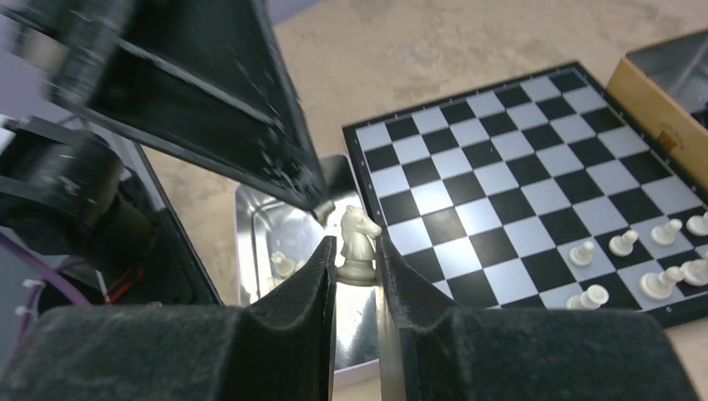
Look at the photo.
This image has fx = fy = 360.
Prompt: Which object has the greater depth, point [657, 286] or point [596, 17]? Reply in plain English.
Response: Point [596, 17] lies farther out.

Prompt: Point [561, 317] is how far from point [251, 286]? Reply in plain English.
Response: Straight line: 12.5 inches.

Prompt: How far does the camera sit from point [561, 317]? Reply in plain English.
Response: 1.3 inches, roughly.

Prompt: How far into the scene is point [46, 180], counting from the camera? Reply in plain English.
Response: Somewhere near 9.9 inches.

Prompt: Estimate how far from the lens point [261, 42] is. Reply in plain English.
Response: 4.6 inches.

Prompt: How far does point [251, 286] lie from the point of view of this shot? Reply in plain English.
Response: 12.7 inches from the camera.

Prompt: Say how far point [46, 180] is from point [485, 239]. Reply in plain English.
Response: ~13.2 inches

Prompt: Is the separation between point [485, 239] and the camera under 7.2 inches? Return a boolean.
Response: False

